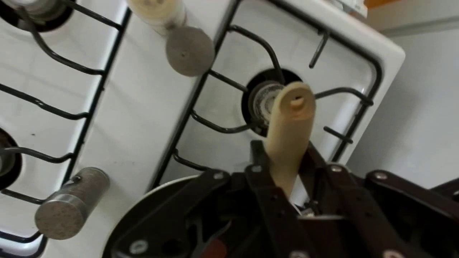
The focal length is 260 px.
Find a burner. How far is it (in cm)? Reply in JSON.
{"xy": [265, 87], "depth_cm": 36.5}
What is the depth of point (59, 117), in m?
0.342
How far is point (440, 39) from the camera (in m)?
0.435
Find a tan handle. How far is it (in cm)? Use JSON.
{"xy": [294, 106], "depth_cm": 12.9}
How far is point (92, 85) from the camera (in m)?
0.328
